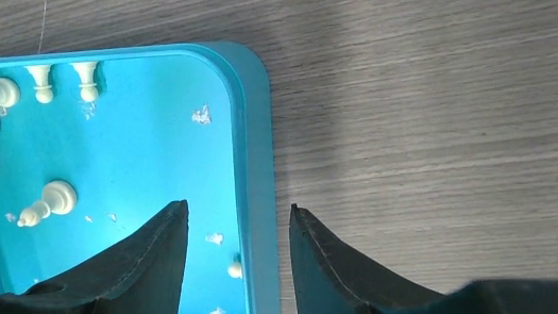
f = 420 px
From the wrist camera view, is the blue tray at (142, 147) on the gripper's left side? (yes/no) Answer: yes
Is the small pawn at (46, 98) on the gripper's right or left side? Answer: left
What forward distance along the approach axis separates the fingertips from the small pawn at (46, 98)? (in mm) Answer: about 79 mm
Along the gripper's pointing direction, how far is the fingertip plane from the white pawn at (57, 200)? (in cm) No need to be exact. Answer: about 5 cm
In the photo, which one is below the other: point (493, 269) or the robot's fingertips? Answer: point (493, 269)
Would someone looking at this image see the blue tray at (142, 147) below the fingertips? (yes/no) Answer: no
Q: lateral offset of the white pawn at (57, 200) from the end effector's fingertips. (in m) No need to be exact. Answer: left by 0.10 m
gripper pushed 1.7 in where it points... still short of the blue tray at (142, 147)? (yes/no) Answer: yes
